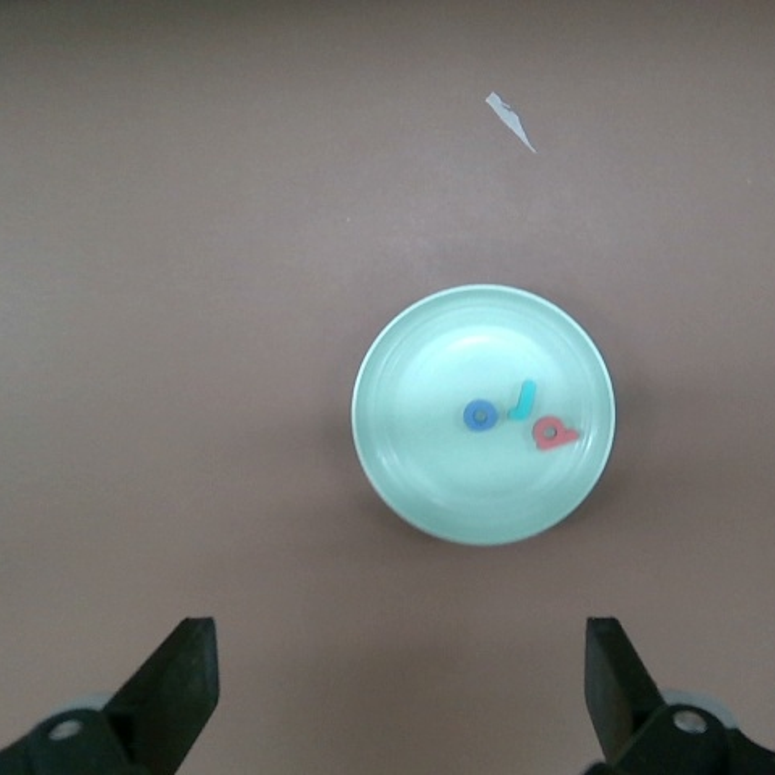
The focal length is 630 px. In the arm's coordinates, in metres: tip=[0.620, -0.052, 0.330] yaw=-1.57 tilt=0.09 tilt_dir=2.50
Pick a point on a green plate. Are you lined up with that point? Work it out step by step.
Green plate: pixel (481, 402)
Where the gripper would land: (452, 406)
Gap right in the image ≈ 0.023 m
Gap up in the image ≈ 0.003 m
Image right, in the arm's axes = (cos(yaw), sin(yaw)) = (cos(-1.57), sin(-1.57)) = (0.001, -1.000)
Image up, in the arm's axes = (-sin(yaw), cos(yaw)) = (1.000, 0.001)
Move = gap right * image right + gap up * image up = 0.023 * (0.001, -1.000) + 0.003 * (1.000, 0.001) = (0.003, -0.023) m
Target = tip + move = (0.620, -0.052) + (0.003, -0.023) = (0.623, -0.075) m
Length of the move = sqrt(0.003^2 + (-0.023)^2) = 0.023 m
Lined up (within 0.02 m)? 0.023 >= 0.02, so no
